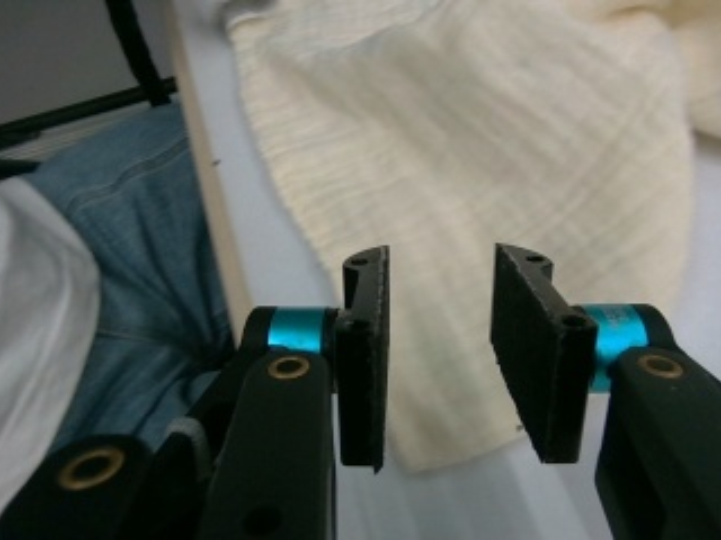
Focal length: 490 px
Query: What depth would a depth sensor at the camera report for the cloth located at x=501, y=136 in m?
Result: 0.192 m
Query: I'm trying to figure out if the spot at x=48, y=246 or the spot at x=417, y=322 is closer to the camera. Which?
Result: the spot at x=417, y=322
Query: Tell me how far it is between the spot at x=440, y=509 and the cloth located at x=501, y=136. Use m.
Result: 0.138 m
Query: How far off is the spot at x=440, y=509 from whoever took this picture in m?
Result: 0.126 m
Query: Does the spot at x=408, y=318 appear closer to the camera than the spot at x=50, y=23 in this picture? (yes/no)
Result: yes
